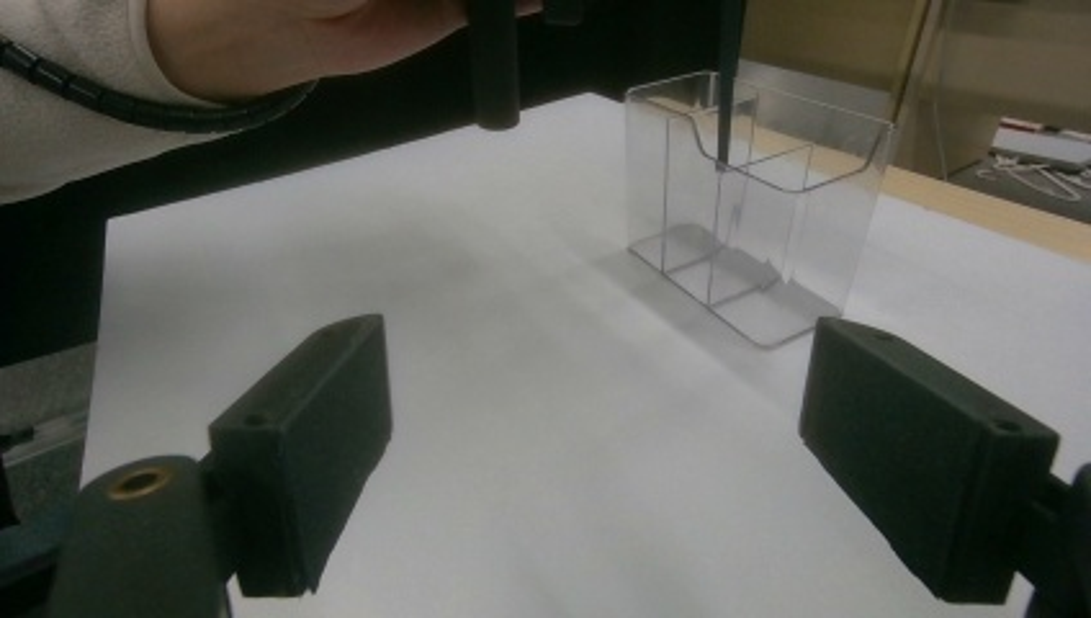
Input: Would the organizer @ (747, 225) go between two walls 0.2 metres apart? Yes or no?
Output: yes
